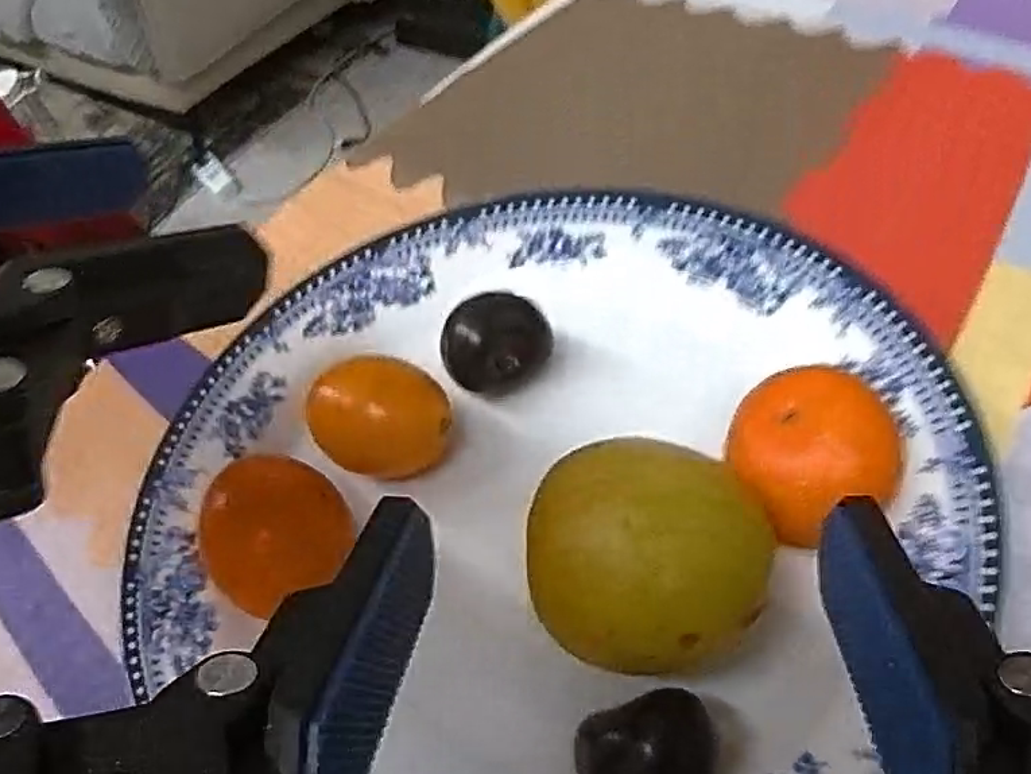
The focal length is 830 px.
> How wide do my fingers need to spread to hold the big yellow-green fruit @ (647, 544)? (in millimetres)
The big yellow-green fruit @ (647, 544): about 45 millimetres.
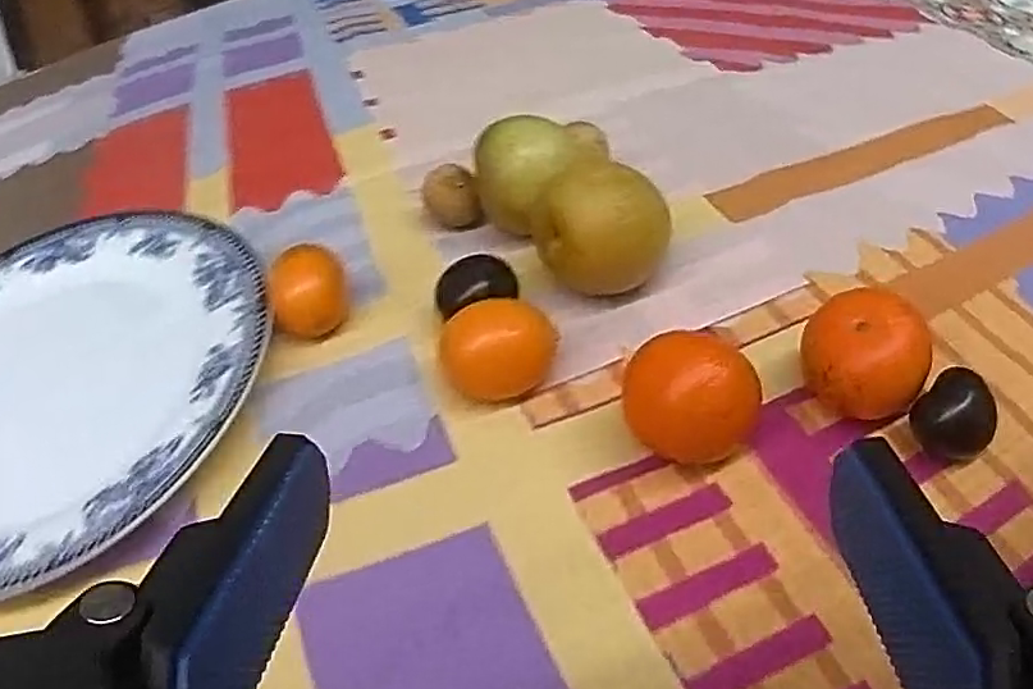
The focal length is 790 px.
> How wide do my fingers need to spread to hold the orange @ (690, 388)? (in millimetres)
The orange @ (690, 388): about 38 millimetres.
